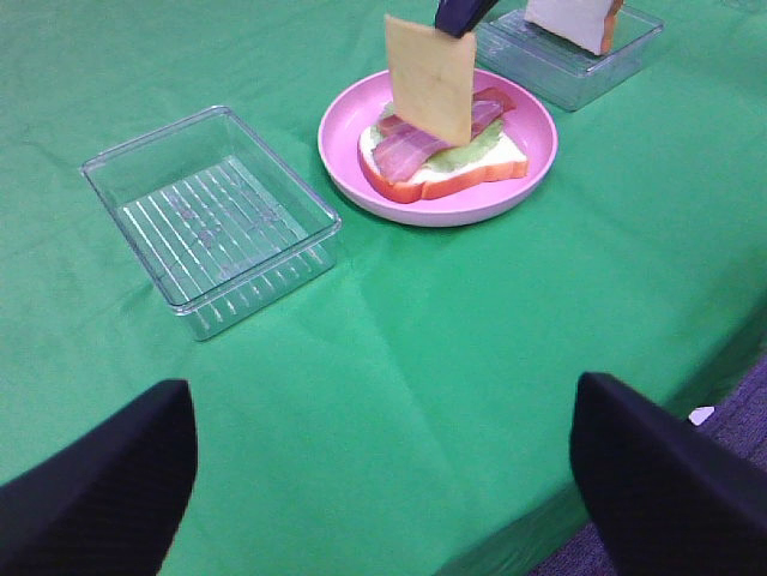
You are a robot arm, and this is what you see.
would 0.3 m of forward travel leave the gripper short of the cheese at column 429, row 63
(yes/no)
Yes.

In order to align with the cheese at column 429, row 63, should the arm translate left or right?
Hmm, right.

